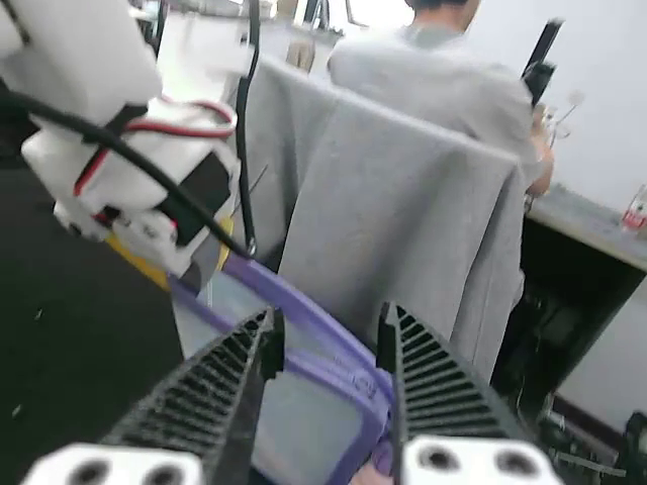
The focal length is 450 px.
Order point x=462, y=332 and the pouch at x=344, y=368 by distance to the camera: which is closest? pouch at x=344, y=368
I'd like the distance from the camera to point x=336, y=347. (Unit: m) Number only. 0.186
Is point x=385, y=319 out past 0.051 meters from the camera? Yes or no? yes
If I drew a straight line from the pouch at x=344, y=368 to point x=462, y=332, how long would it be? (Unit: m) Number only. 0.482
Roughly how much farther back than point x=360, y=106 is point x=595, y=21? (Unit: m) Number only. 1.298
